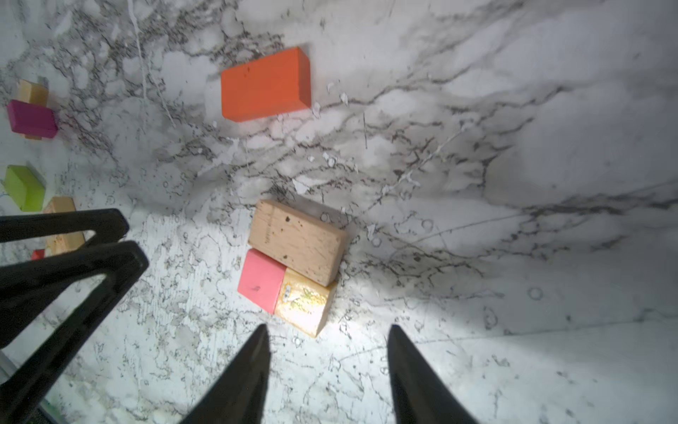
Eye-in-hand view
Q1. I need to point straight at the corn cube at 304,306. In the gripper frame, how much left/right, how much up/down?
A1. left 1.3 centimeters, then down 2.5 centimeters

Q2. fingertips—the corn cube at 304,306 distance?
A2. roughly 4.6 centimeters

